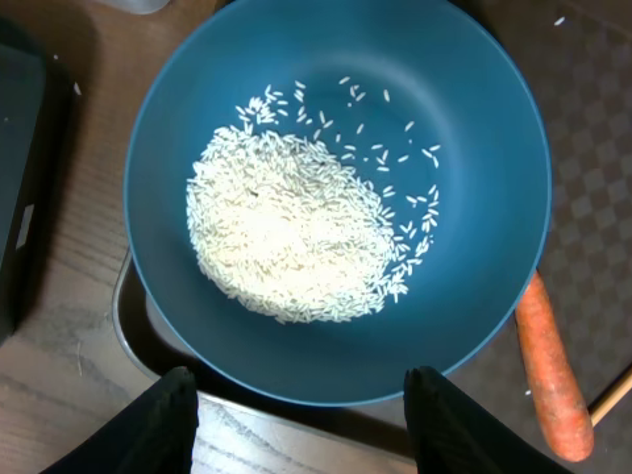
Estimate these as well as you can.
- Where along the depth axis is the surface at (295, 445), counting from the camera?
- around 271 mm
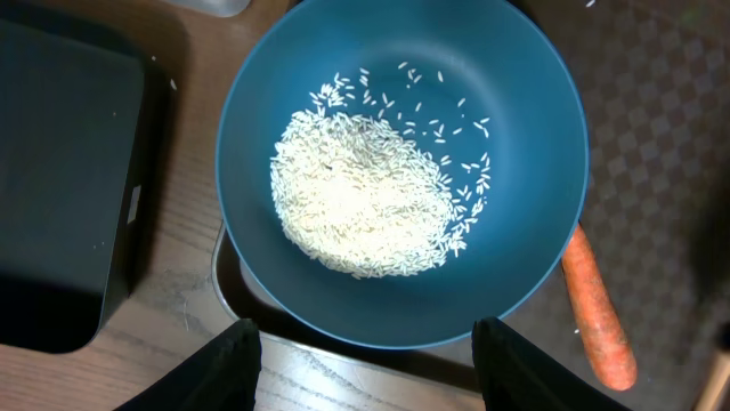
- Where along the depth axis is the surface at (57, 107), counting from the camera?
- around 226 mm
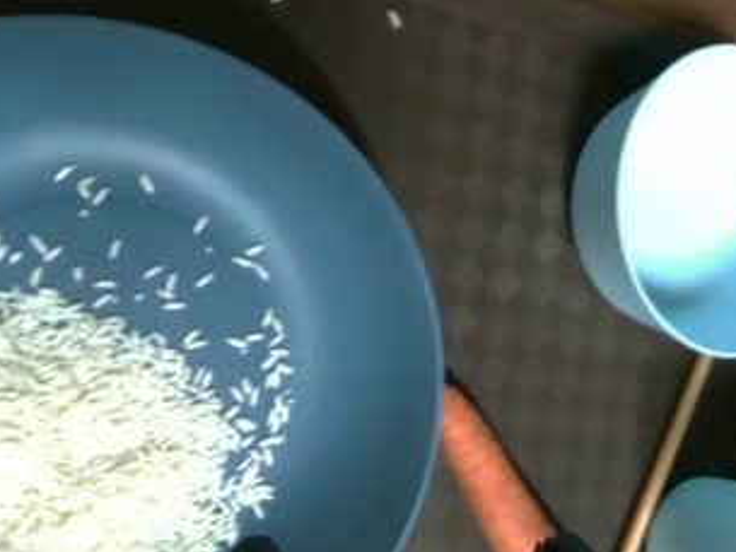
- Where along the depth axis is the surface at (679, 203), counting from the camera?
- around 337 mm
